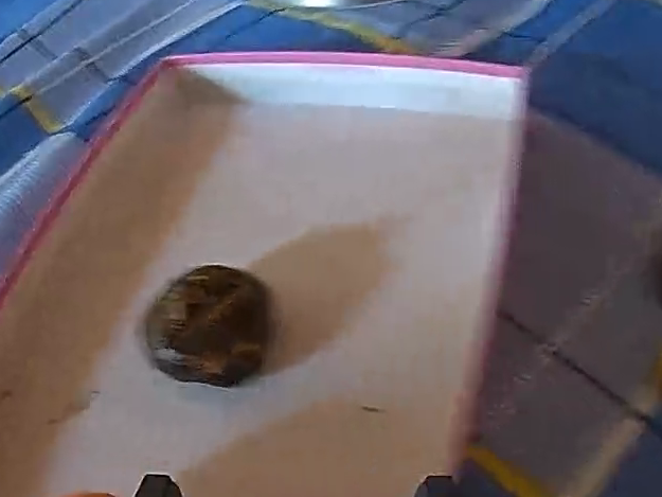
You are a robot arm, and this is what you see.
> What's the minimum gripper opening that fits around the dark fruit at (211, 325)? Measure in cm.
4.7 centimetres
